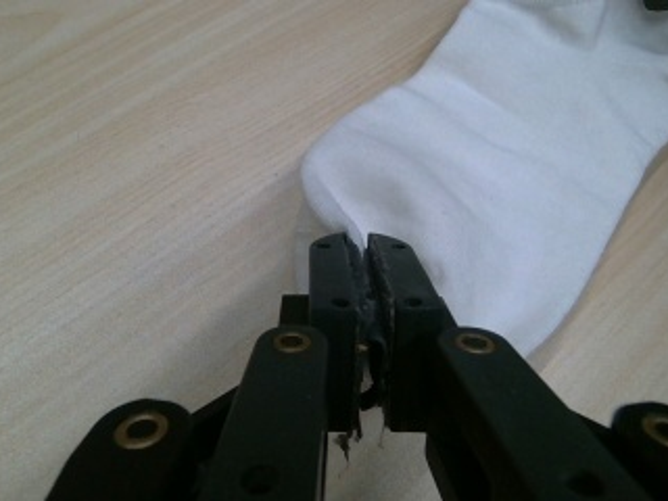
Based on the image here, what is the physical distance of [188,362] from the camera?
11.0 centimetres

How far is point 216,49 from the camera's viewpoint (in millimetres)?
157

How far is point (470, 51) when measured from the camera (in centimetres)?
16.1

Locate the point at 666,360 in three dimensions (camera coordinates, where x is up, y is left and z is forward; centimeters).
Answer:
(-3.1, -9.5, 13.2)

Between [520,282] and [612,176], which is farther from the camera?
[612,176]

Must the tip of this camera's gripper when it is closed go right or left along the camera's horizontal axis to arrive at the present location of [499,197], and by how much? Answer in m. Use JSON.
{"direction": "right", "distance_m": 0.040}

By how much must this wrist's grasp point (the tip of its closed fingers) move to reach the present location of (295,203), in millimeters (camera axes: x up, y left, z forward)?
(21, 18, 23)

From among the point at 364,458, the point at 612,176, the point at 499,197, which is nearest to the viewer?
the point at 364,458

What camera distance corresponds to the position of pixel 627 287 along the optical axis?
14.1cm

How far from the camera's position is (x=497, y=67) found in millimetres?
159

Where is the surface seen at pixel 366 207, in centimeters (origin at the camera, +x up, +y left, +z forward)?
(1.0, -0.8, 10.8)

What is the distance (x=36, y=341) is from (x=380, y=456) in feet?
0.28

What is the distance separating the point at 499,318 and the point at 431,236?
0.080ft

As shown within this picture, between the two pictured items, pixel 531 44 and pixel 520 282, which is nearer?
pixel 520 282

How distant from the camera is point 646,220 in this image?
0.15 m

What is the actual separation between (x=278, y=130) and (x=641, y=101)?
134 millimetres

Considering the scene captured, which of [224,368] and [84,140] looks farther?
[84,140]

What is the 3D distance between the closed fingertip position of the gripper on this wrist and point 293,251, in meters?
0.02

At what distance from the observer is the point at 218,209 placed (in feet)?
0.42

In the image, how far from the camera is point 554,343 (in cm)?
12.5

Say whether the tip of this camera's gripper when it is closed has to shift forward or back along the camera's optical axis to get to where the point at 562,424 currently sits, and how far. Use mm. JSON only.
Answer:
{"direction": "back", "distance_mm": 59}

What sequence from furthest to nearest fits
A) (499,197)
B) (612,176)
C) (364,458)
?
(612,176) > (499,197) > (364,458)

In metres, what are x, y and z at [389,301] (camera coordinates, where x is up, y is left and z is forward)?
(-0.009, -0.009, 0.077)

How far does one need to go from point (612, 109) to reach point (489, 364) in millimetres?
143

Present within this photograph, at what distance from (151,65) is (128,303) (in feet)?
0.28

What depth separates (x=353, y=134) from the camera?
0.398ft
